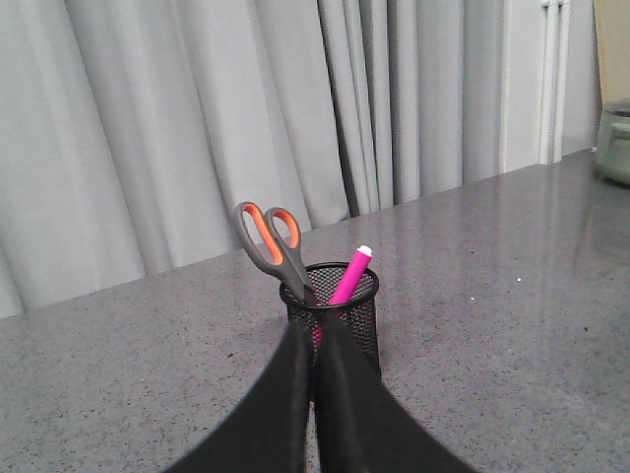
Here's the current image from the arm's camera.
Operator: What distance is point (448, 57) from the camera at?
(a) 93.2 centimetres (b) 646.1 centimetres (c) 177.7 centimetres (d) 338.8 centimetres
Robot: a
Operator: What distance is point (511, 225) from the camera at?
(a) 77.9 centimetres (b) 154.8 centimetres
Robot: a
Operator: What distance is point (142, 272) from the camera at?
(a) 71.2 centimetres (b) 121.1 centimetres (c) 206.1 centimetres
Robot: a
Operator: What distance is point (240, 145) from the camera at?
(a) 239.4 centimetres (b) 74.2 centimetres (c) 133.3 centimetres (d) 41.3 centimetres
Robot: b
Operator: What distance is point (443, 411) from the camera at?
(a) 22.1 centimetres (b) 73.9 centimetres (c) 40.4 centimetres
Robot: c
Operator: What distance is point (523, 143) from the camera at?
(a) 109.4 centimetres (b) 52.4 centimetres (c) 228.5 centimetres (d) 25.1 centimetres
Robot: a
